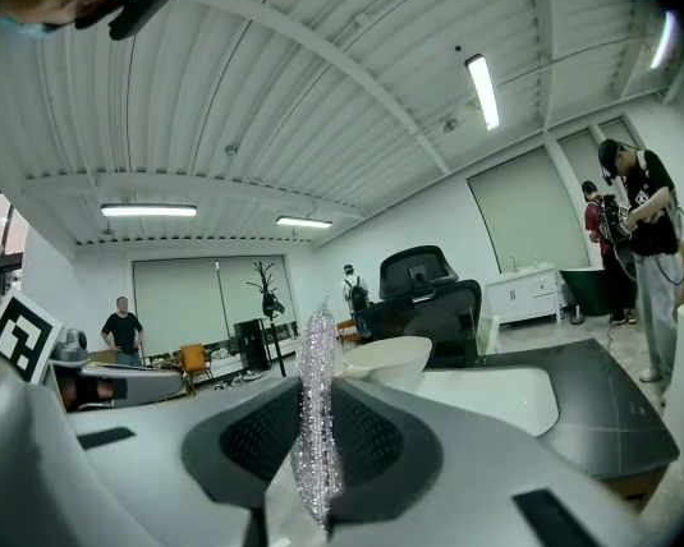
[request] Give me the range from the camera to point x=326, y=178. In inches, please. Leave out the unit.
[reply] 111.4
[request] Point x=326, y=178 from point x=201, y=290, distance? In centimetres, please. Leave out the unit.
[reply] 322.2
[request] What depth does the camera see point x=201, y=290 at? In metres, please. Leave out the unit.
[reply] 3.309
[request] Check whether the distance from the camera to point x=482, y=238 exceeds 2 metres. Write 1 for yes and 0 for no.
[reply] 1
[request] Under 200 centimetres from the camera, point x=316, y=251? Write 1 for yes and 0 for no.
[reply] 0
